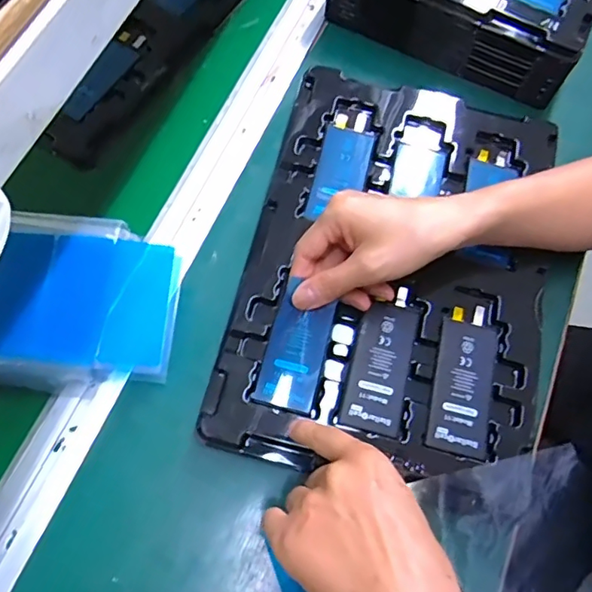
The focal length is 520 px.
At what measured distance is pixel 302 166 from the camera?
43.0 cm

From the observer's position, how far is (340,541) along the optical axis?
249mm

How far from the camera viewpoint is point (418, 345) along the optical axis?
38.7 centimetres

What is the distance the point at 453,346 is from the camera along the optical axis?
0.386 m

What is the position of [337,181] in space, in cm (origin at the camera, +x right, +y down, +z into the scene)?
(3.5, -9.5, 43.0)

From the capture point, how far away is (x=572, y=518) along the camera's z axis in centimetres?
42.0

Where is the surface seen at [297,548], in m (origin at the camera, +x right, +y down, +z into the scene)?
(0.001, 0.125, 0.257)

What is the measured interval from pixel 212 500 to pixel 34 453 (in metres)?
0.132

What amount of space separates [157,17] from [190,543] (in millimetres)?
466

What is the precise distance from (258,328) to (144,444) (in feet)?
0.388

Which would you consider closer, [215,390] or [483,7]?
[215,390]

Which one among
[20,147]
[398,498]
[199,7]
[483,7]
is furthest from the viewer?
[199,7]

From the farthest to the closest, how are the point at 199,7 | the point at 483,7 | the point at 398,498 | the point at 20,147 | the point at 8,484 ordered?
the point at 199,7 > the point at 483,7 > the point at 8,484 > the point at 398,498 > the point at 20,147

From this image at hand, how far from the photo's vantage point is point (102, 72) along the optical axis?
1.566 ft

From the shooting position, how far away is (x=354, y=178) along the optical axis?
1.403 feet

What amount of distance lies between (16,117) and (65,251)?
0.516ft

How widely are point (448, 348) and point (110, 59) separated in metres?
0.396

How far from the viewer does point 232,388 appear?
36.8 centimetres

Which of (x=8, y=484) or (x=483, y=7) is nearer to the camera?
(x=8, y=484)

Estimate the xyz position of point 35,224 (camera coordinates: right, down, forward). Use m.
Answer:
(-0.191, -0.052, 0.381)

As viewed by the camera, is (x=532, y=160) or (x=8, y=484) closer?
(x=8, y=484)

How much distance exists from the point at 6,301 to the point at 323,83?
311 mm

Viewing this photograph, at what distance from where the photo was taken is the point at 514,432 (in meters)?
0.363
